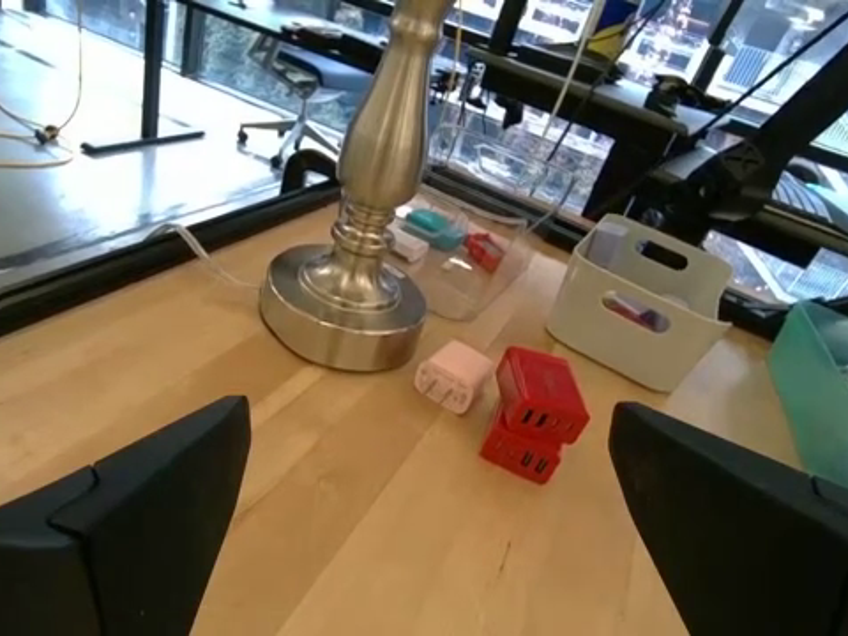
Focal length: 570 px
the pink charger seen at (453,371) real width ... 44 millimetres
the red block seen at (548,416) grasp width ... 53 millimetres
the red block seen at (548,416) compared to the pink charger seen at (453,371), nearer ... The red block
